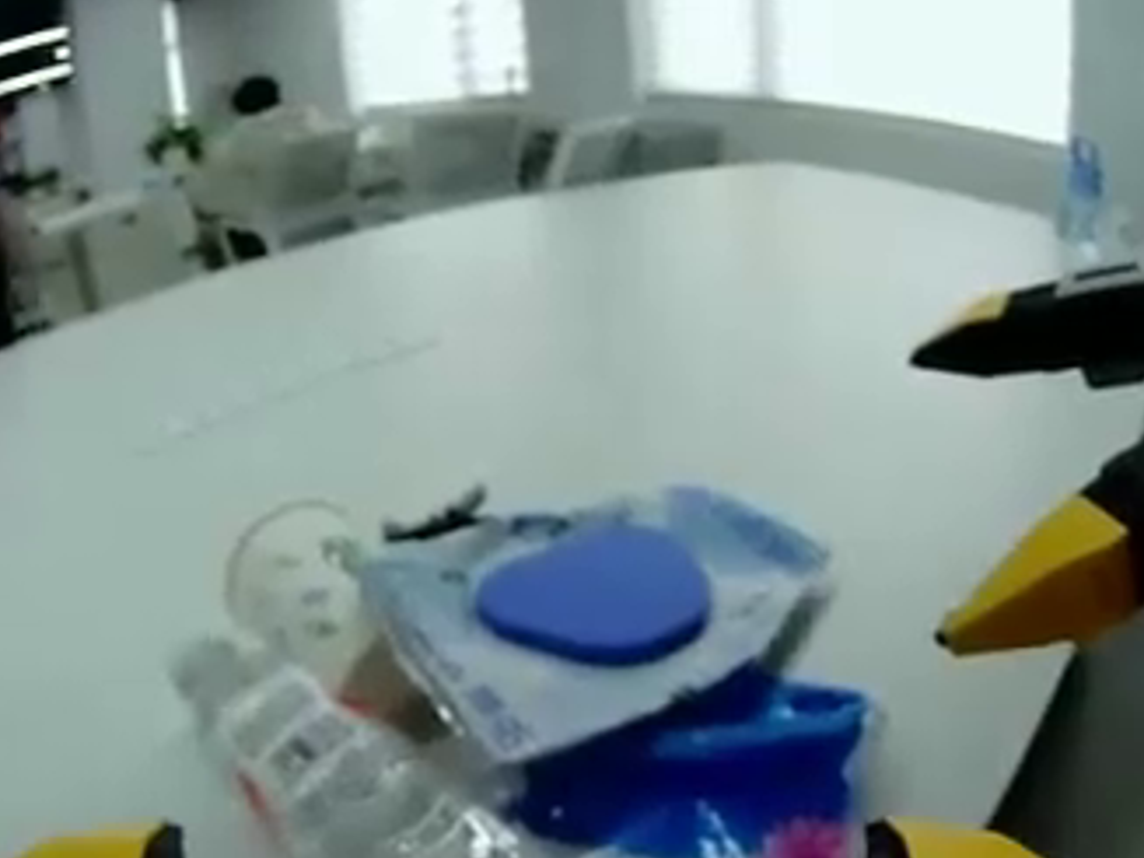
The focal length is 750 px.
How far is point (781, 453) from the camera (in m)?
0.456
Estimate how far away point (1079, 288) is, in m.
0.196
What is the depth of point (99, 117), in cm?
424.9
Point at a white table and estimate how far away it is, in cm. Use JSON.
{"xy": [36, 502], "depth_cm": 47.8}
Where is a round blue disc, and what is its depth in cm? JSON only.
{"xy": [596, 600], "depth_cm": 29.1}
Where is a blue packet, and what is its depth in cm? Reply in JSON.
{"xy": [729, 810], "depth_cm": 23.1}
